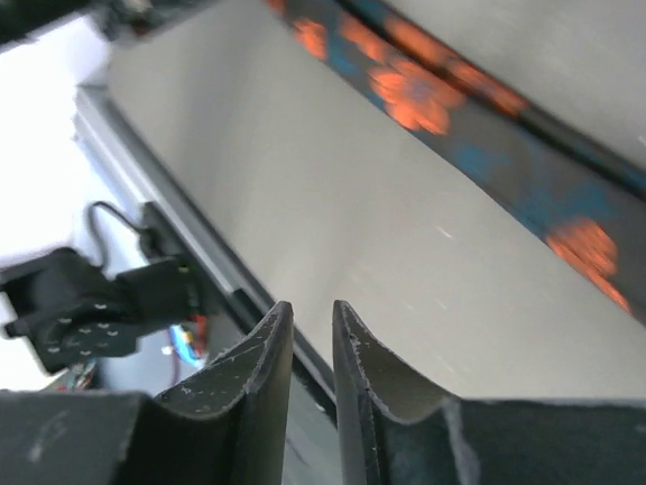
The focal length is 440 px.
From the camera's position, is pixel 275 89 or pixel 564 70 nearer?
pixel 564 70

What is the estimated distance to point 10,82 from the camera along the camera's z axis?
0.50m

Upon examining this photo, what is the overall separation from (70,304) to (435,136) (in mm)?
282

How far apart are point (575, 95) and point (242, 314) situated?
29.6cm

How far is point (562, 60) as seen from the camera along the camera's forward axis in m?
0.17

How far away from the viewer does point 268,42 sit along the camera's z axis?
29.0cm

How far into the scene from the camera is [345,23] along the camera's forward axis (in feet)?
0.76

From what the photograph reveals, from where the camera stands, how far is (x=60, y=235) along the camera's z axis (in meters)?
0.69

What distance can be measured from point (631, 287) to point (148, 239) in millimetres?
420

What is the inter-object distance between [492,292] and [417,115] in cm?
9.4

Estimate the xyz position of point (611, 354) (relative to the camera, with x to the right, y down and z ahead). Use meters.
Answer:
(0.122, 0.047, 0.183)

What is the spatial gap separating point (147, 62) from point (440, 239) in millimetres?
333

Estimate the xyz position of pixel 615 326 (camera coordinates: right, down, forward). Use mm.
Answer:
(121, 35, 180)

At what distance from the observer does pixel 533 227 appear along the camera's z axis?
0.19 meters

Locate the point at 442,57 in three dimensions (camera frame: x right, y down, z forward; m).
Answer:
(0.055, -0.085, 0.204)

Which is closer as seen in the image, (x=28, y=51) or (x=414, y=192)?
(x=414, y=192)

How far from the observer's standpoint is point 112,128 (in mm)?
497

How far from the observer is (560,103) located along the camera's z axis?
0.582ft

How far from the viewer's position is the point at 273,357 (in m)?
0.09

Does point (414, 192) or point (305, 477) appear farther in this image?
point (305, 477)

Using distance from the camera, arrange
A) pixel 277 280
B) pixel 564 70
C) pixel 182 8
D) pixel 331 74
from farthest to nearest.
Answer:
pixel 277 280 > pixel 331 74 > pixel 182 8 > pixel 564 70

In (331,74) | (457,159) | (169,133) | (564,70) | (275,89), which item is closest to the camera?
(564,70)

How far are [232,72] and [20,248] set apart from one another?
0.53 meters
